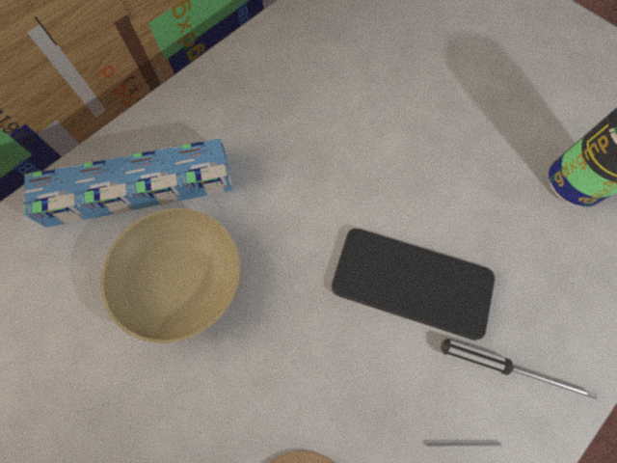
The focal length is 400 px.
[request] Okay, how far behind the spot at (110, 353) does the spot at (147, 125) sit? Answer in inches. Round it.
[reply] 3 inches
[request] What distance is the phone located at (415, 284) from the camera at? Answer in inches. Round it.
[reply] 16 inches
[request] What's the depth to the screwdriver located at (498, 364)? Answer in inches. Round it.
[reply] 15 inches
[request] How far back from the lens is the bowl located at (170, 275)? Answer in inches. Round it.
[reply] 16 inches
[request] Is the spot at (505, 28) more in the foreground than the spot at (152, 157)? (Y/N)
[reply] N
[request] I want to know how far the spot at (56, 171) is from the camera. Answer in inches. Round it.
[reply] 16 inches
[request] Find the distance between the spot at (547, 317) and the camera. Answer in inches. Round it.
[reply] 16 inches
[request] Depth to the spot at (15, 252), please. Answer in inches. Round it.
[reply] 17 inches
